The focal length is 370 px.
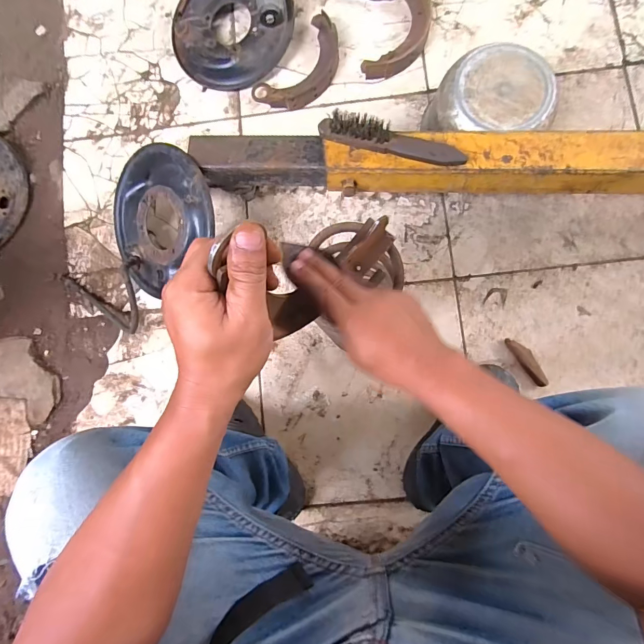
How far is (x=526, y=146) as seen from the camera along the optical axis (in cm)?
57.7

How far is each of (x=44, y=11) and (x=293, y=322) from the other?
3.434 ft

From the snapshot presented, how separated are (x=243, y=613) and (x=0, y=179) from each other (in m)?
0.954

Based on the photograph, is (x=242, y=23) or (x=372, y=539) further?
(x=242, y=23)

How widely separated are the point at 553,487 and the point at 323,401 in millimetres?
486

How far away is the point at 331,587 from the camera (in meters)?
0.349

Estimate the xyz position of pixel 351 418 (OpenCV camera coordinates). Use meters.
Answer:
(0.057, 0.186, 0.712)

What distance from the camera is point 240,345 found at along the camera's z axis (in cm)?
22.2

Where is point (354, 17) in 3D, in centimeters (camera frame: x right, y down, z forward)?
(7.1, -65.7, 80.1)

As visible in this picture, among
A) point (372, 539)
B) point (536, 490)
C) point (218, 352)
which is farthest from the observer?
point (372, 539)

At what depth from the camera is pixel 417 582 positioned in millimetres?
340

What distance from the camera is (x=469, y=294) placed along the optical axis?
729 millimetres

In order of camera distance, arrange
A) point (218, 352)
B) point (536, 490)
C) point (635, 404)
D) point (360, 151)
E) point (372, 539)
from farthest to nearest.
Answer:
point (372, 539)
point (360, 151)
point (635, 404)
point (536, 490)
point (218, 352)

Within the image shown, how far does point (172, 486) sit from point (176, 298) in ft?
0.389

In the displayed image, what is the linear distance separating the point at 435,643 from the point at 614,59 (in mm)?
1031

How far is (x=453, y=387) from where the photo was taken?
0.293m

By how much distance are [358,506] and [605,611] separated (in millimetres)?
447

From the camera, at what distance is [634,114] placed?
28.98 inches

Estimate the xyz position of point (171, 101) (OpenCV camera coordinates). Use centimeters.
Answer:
(-33.1, -48.5, 81.4)

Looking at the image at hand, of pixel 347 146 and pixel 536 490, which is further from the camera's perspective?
pixel 347 146

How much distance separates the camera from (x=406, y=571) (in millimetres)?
349

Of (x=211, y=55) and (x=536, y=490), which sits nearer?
(x=536, y=490)

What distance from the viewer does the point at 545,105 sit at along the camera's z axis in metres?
0.626
